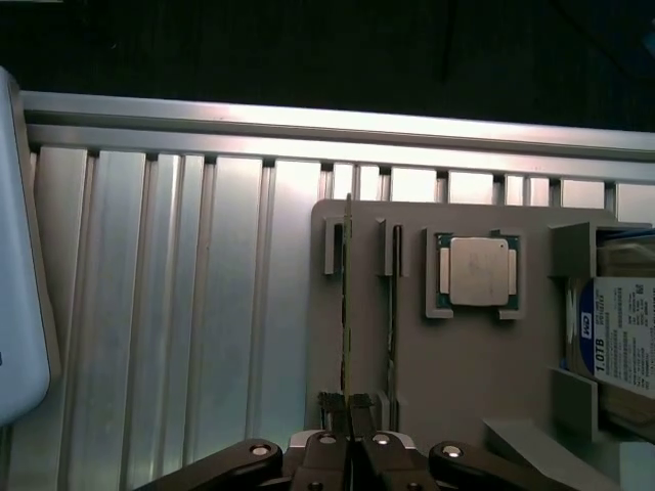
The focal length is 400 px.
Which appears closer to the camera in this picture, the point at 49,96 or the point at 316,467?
the point at 316,467

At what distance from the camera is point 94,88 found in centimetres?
112.3

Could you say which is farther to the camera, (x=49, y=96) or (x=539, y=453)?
(x=49, y=96)

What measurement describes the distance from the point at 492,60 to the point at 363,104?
0.414 metres

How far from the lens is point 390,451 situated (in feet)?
0.332

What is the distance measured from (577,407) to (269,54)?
117.1 centimetres

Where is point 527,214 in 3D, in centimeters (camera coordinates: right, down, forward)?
(13.5, -2.4, 27.0)

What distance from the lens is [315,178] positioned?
0.274m

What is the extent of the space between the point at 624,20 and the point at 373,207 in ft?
4.859

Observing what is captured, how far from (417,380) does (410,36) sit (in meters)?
1.181

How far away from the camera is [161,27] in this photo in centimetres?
114.5

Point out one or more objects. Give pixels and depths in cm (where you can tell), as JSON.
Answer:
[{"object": "processor chip", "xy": [480, 270], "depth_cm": 25.1}, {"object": "ram", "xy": [348, 297]}, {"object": "grey holder", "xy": [476, 373], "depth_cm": 26.0}]

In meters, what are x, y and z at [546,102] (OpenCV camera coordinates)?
(0.651, -0.438, 1.184)

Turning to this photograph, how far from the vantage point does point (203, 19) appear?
1153mm

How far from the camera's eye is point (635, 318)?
0.665ft

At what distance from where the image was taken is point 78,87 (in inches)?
44.10

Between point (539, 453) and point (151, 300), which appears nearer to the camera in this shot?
point (539, 453)

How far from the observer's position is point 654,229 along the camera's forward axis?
0.202 metres
